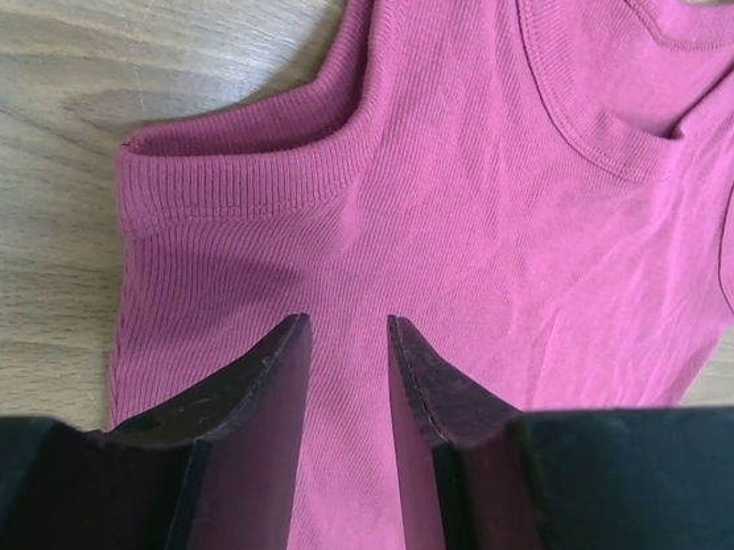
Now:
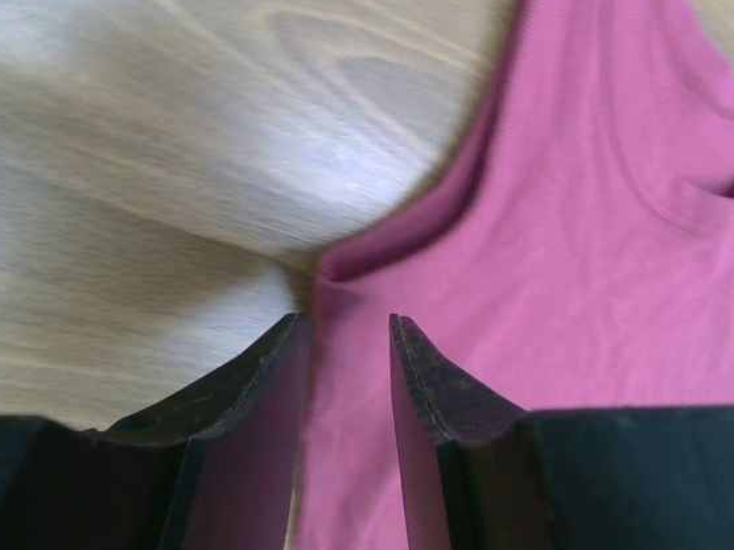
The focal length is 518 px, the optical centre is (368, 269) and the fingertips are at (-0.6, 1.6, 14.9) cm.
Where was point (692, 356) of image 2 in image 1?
[620, 322]
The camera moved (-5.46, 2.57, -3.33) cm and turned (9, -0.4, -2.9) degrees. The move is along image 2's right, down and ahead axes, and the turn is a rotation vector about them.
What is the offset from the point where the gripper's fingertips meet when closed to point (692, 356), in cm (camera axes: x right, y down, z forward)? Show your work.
Same point in image 1: (620, 322)
Lens distortion: small
Without the rotation = (620, 322) rotated by (-9, 0.4, 2.9) degrees = (627, 420)
Disparity in x = 627 - 692 = -65 px
Pixels from centre = 627 - 368 = 259 px
Depth = (focal length * move right - pixels from centre * move ahead) / disparity = (518 * (-5.46) - 259 * (-3.33)) / (-65) = (-2828.28 - (-862.47)) / (-65) = -1965.81 / (-65) = 30.2 cm
Right of the camera: about 19.1 cm
Down from the camera: about 5.2 cm
Offset = (right, down, depth) - fingertips = (19.1, 5.2, 30.2) - (-0.6, 1.6, 14.9) = (19.7, 3.6, 15.3) cm
If I closed now, would that point be between the fingertips? no
